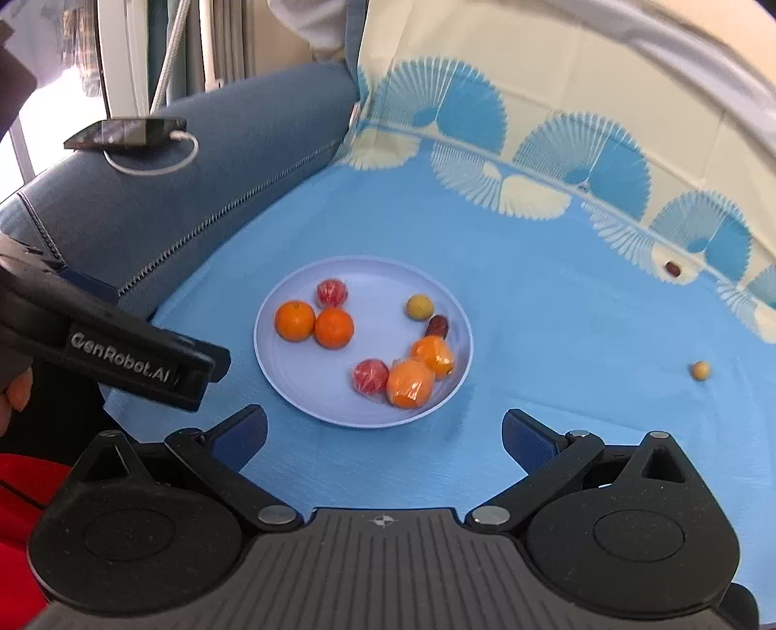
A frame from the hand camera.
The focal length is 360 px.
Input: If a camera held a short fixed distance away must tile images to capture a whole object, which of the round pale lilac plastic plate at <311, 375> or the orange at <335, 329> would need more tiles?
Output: The round pale lilac plastic plate
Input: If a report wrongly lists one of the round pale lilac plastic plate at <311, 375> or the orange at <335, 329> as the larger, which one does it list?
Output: The orange
